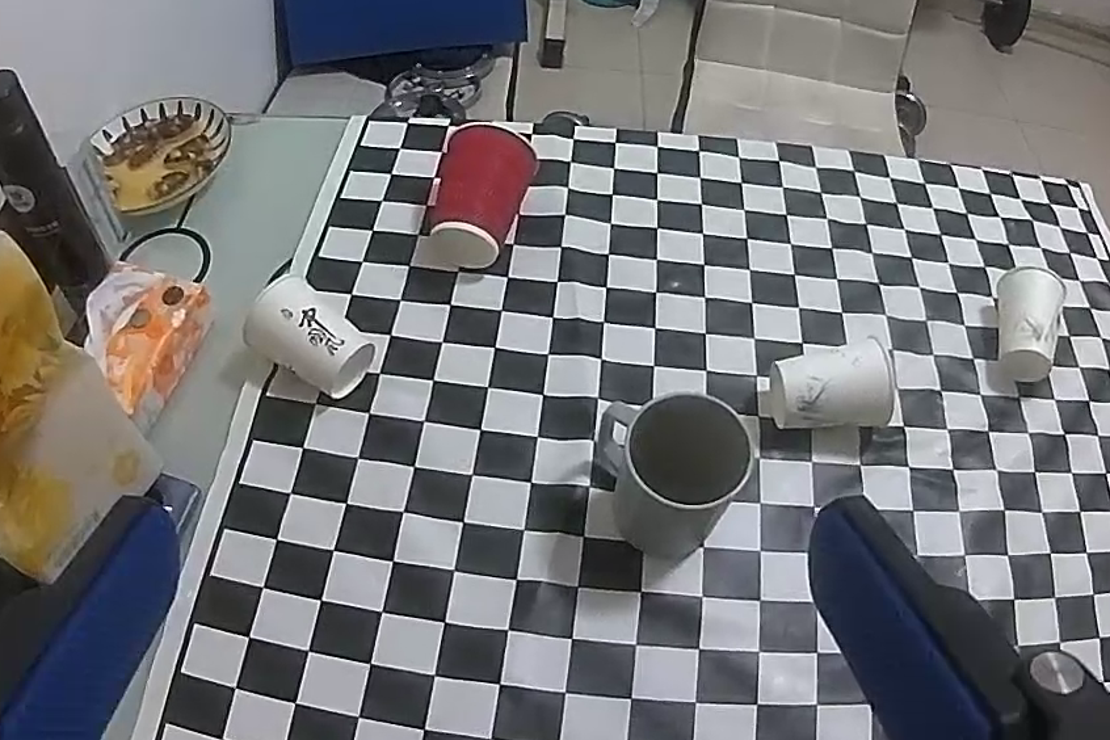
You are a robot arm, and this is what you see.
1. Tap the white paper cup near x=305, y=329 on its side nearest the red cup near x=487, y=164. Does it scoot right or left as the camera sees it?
Left.
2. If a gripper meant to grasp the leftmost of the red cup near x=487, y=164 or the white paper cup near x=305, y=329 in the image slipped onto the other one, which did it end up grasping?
The red cup.
